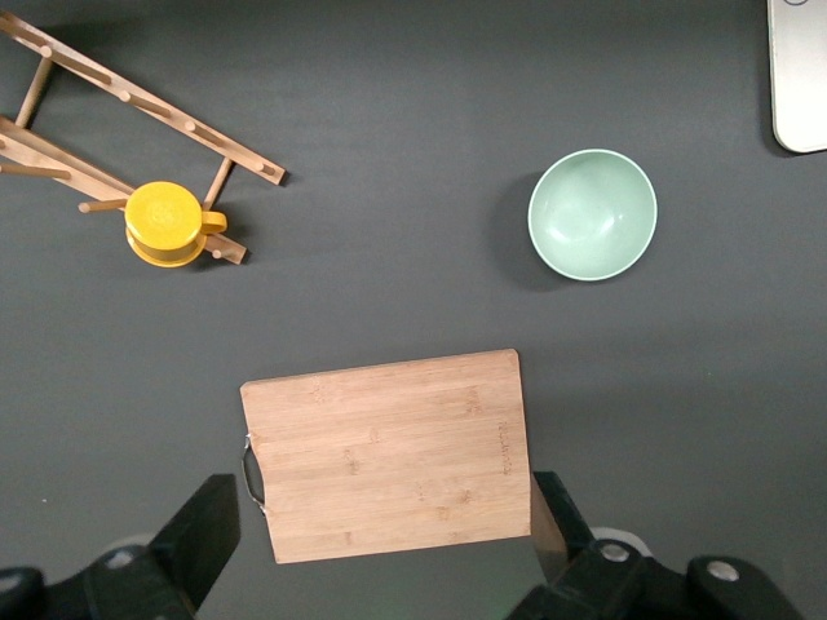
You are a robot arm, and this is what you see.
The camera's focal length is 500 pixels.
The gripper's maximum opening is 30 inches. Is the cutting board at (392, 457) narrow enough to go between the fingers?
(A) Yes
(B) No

A

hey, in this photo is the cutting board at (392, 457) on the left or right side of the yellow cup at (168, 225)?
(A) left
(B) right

B

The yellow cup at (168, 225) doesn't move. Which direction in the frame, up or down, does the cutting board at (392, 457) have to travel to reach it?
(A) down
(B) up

B

